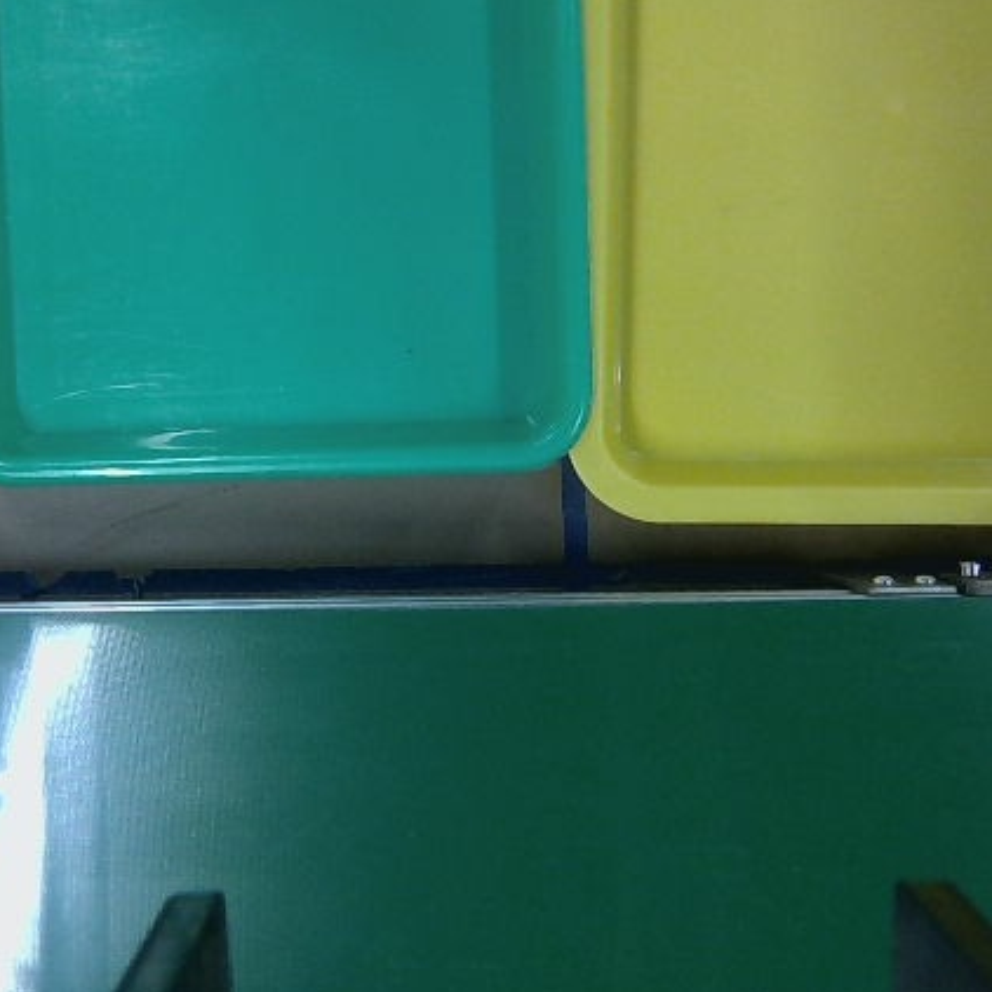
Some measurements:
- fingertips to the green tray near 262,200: left: 0.10 m; up: 0.15 m; forward: 0.29 m
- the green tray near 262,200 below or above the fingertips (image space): above
